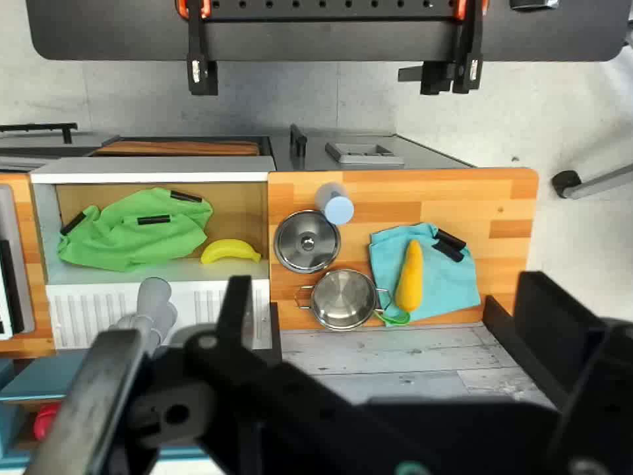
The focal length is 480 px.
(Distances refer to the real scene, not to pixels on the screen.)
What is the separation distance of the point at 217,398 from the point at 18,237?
2.261 ft

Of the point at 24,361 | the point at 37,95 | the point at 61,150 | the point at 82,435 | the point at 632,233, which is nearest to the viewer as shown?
the point at 82,435

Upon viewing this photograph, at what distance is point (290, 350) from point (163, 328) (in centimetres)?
18.3

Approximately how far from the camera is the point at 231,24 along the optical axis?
0.599 m

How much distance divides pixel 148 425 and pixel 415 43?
0.625m

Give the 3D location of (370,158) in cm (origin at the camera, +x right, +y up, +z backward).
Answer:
(8.2, 12.2, -74.6)

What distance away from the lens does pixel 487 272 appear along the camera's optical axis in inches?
29.24

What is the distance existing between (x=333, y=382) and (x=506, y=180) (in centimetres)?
37.8

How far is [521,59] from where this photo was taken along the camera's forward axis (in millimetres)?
653

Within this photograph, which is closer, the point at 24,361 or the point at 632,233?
the point at 24,361

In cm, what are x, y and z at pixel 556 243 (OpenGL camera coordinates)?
(66.7, -1.6, -136.3)

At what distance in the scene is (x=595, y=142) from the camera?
1280 millimetres

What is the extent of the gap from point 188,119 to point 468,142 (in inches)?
27.83

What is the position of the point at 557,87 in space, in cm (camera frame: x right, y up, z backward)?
(60.1, 37.5, -122.6)

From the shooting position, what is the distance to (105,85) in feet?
3.737

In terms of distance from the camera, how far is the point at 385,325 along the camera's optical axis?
29.50 inches

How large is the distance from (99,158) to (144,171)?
5.69 inches

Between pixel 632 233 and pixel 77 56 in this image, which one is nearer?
pixel 77 56

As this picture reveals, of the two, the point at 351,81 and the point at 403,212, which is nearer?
the point at 403,212

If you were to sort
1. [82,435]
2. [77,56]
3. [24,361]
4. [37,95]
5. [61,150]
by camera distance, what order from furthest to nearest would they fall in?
[37,95], [61,150], [24,361], [77,56], [82,435]

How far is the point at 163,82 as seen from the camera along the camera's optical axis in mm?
1148

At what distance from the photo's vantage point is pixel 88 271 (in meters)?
0.739

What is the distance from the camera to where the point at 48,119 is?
1151 mm
